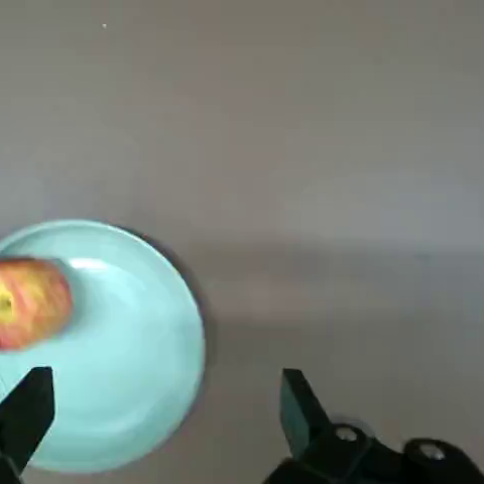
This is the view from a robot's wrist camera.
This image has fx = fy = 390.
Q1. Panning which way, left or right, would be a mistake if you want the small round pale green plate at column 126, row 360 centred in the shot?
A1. right

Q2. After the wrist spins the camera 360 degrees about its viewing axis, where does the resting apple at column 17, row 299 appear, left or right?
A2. left

